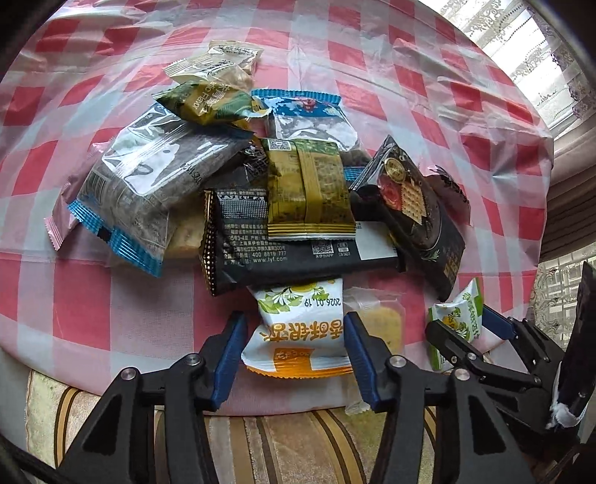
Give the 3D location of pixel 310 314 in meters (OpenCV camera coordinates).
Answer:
(0.008, 0.027, 0.108)

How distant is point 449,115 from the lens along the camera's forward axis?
251 mm

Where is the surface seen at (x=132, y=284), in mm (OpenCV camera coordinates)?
(-96, 16, 111)

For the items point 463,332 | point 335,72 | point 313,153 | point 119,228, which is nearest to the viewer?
point 119,228

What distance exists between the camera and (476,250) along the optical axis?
20.2 centimetres

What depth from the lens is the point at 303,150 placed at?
0.120 metres

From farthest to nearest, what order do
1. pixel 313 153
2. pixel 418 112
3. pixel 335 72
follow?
1. pixel 418 112
2. pixel 335 72
3. pixel 313 153

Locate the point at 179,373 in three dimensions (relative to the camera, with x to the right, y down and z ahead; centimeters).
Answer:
(-3.9, 4.0, 6.4)

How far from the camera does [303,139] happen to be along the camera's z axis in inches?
5.19

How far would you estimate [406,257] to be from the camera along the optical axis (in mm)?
163

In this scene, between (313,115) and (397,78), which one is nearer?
(313,115)

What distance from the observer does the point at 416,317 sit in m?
0.157

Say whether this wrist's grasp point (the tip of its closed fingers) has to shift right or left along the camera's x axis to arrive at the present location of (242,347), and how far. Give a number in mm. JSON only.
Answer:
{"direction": "left", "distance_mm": 24}

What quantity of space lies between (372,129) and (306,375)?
21.9cm

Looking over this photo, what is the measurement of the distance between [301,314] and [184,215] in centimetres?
7.8

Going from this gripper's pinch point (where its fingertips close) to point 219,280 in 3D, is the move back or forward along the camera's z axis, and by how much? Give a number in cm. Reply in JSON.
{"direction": "back", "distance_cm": 2.9}

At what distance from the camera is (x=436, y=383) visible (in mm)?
61

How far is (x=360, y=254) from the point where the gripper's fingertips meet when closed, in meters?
0.054

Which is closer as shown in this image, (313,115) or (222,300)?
(222,300)

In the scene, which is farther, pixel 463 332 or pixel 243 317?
pixel 463 332

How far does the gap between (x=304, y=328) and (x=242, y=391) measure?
57 mm

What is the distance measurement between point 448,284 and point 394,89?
0.876 ft

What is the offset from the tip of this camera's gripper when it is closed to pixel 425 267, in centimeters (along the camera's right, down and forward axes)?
(9.7, -2.7, 1.8)

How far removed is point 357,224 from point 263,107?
0.350 ft

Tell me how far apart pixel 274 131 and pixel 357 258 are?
98mm

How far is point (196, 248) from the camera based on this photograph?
0.368 feet

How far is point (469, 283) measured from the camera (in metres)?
0.159
